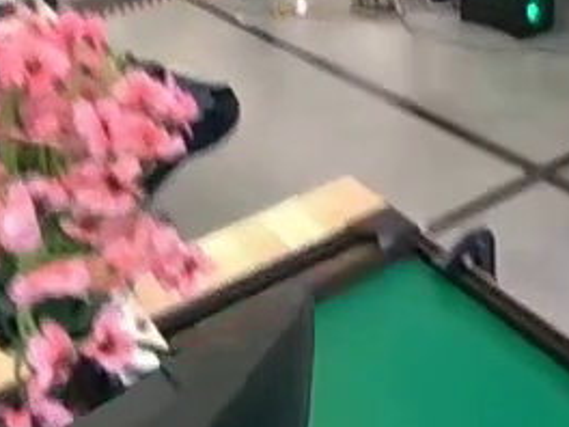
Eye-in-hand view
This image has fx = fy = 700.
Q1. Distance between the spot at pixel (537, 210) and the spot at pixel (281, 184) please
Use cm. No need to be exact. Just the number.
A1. 91

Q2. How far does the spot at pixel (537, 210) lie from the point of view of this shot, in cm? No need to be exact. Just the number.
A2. 216

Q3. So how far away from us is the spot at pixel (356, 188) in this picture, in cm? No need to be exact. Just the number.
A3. 88

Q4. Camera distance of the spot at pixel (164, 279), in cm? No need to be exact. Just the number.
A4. 37

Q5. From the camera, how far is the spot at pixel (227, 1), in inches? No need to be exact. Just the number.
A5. 173

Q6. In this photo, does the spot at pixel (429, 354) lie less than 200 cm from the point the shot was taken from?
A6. Yes

